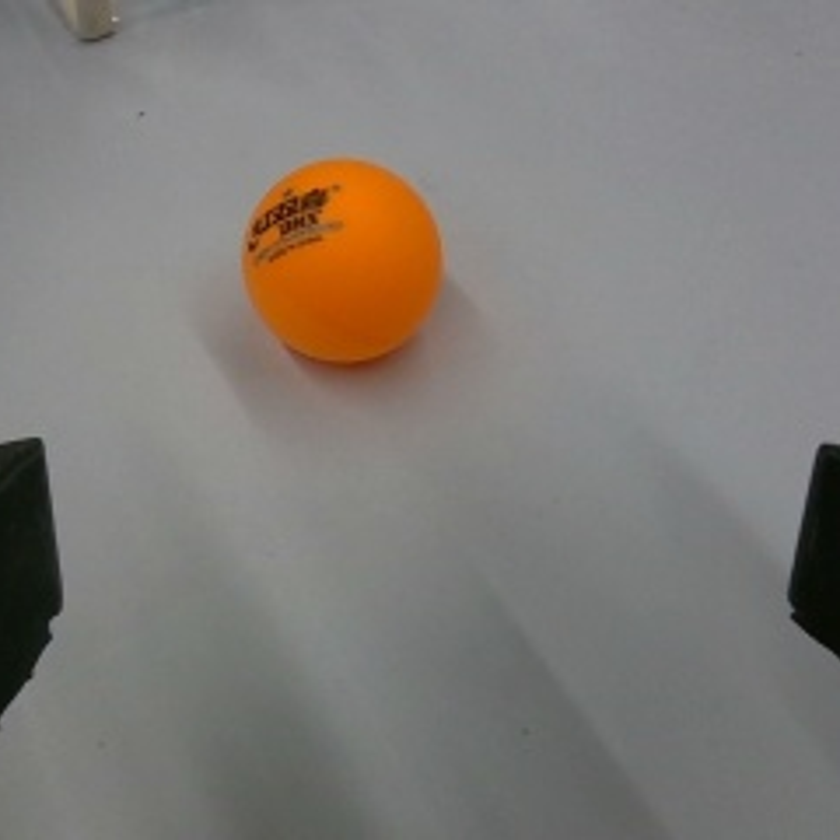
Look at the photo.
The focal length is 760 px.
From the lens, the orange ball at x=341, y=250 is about 0.134 metres away.
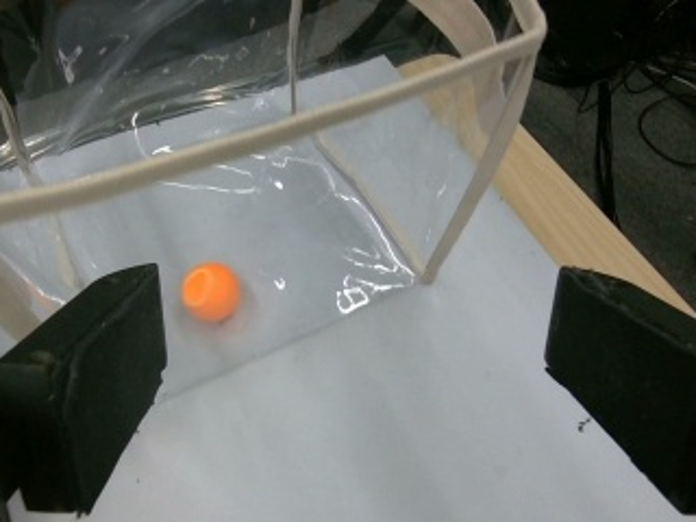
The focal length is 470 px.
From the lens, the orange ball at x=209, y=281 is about 0.316 metres away.
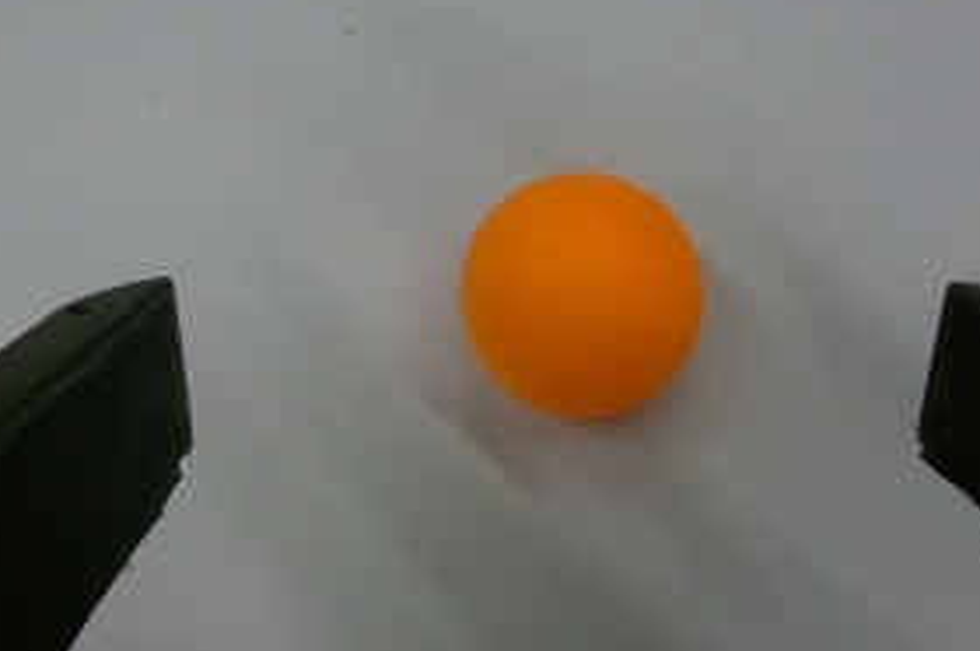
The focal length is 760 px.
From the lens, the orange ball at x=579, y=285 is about 0.108 metres away.
